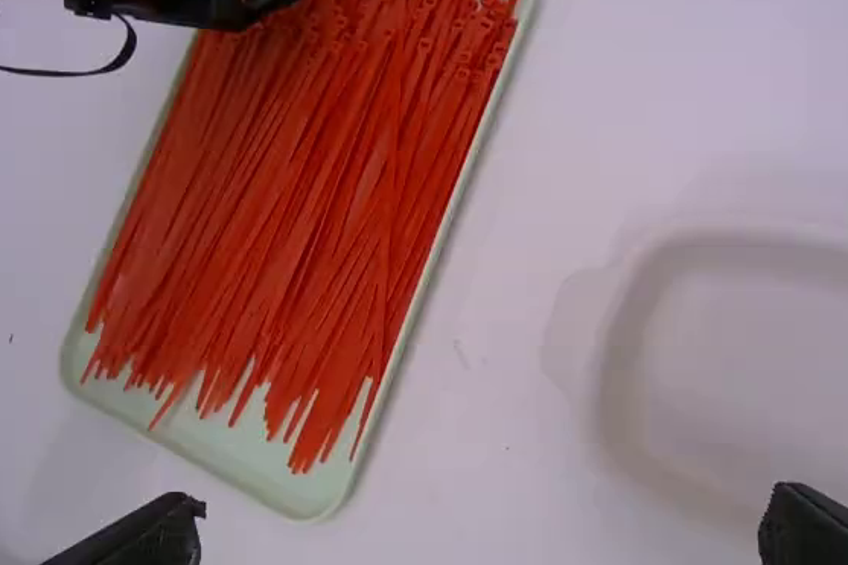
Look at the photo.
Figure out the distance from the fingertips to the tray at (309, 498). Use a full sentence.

The tray at (309, 498) sits 295 mm from the gripper's fingertips.

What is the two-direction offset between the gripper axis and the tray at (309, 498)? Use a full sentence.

The sideways and vertical offset from the gripper's axis to the tray at (309, 498) is 104 mm to the left and 190 mm down.

